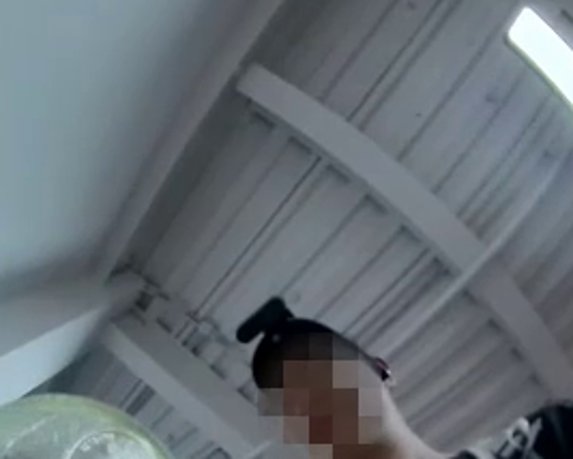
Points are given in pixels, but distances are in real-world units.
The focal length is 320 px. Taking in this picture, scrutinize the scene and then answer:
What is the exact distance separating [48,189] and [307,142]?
1.20 m

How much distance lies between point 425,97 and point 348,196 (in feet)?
2.08

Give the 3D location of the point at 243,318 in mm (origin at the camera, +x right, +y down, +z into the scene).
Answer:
(-235, 517, 1863)

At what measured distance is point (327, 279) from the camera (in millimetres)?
1813

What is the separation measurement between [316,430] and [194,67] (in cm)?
136.9

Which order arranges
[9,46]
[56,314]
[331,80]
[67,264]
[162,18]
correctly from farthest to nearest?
[331,80], [67,264], [56,314], [162,18], [9,46]

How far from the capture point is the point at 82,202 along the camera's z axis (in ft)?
3.72

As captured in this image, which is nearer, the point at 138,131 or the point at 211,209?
the point at 138,131

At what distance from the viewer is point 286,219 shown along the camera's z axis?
1795 millimetres

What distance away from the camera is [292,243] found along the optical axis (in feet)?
5.92

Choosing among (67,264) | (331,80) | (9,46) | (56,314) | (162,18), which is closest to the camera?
(9,46)

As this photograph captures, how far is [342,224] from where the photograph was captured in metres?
1.78

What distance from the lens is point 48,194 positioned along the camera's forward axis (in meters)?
0.92

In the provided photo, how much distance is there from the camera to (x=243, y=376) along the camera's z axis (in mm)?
1908

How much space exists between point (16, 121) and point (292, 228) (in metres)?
1.37

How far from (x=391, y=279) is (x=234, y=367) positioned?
3.446ft

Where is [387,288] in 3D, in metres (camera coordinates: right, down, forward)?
(0.544, 0.295, 1.795)

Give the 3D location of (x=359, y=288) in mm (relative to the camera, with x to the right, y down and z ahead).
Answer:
(397, 304, 1806)

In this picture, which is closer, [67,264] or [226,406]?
[67,264]

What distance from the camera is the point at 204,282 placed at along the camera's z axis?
185.4cm

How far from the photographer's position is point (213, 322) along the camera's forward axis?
1877mm

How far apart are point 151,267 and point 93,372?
1.04 metres

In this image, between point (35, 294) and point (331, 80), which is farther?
point (331, 80)
